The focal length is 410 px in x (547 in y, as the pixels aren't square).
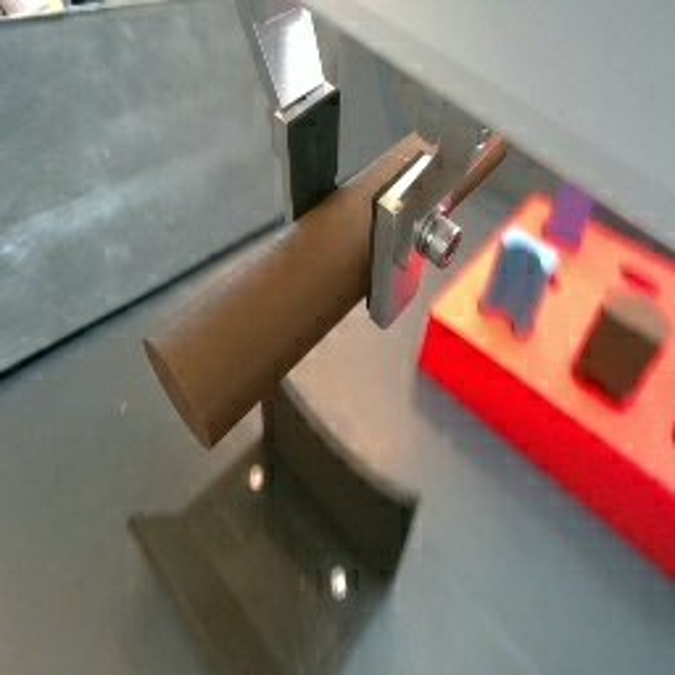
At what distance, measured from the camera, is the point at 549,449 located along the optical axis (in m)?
0.302

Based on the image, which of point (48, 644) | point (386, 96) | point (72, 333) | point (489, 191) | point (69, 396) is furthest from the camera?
point (386, 96)

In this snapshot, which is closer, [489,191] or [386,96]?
[489,191]

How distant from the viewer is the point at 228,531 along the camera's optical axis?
26.1 centimetres

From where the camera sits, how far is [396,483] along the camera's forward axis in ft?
0.980

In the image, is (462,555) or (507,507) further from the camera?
(507,507)

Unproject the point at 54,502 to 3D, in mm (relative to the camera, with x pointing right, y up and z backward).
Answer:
(-182, -82, -269)

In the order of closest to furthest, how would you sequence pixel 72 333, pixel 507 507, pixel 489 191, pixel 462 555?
1. pixel 462 555
2. pixel 507 507
3. pixel 72 333
4. pixel 489 191

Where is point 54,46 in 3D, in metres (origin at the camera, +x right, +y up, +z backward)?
(-0.247, 0.196, -0.365)

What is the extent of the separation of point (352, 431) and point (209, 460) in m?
0.108

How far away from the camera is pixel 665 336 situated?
256 mm

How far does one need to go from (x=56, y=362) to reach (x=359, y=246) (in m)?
0.311

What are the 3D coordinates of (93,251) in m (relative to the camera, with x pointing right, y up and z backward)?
(-0.209, 0.057, -0.362)

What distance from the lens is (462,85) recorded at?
72 mm

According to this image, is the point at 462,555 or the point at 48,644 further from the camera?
the point at 462,555

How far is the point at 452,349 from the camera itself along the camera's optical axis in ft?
1.090

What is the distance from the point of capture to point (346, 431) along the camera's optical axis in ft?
1.055

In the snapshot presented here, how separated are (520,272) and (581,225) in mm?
128

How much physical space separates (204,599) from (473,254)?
390mm

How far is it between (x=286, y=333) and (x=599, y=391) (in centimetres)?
27.5

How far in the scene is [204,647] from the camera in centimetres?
19.7

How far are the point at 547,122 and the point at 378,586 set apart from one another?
232mm

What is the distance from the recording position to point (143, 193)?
1.283 feet
